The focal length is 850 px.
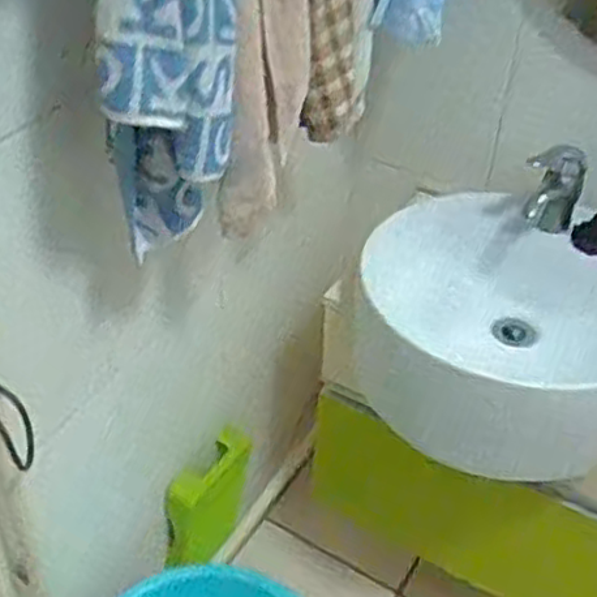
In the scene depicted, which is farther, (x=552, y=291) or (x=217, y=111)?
(x=552, y=291)

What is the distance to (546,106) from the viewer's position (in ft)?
4.29

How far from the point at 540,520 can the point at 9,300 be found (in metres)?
0.90

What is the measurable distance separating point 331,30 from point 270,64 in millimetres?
80

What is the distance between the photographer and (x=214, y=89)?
2.401ft

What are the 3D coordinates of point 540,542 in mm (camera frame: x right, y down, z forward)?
(383, 391, 1438)

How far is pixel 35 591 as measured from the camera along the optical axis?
1.06 m

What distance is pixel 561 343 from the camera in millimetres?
1278

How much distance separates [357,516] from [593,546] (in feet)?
1.27

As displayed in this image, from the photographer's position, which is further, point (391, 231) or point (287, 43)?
point (391, 231)

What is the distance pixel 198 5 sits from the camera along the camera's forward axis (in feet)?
2.22

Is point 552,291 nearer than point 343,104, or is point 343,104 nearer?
point 343,104

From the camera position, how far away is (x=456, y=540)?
150.9 centimetres

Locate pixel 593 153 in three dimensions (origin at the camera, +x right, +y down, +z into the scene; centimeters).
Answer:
(44.8, -22.5, 135.8)

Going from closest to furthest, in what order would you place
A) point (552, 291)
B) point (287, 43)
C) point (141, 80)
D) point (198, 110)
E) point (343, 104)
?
1. point (141, 80)
2. point (198, 110)
3. point (287, 43)
4. point (343, 104)
5. point (552, 291)

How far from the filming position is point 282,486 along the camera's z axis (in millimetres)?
1564

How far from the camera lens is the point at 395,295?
1327mm

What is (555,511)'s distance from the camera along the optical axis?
139.2 cm

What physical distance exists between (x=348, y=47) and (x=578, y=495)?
719mm

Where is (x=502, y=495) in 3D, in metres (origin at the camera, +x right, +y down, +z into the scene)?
(0.319, 0.312, 1.409)

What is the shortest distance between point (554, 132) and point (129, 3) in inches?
37.21

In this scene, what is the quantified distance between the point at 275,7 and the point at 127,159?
20.3cm

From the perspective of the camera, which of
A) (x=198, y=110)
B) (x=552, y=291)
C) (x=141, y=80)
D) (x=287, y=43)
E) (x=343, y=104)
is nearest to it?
(x=141, y=80)
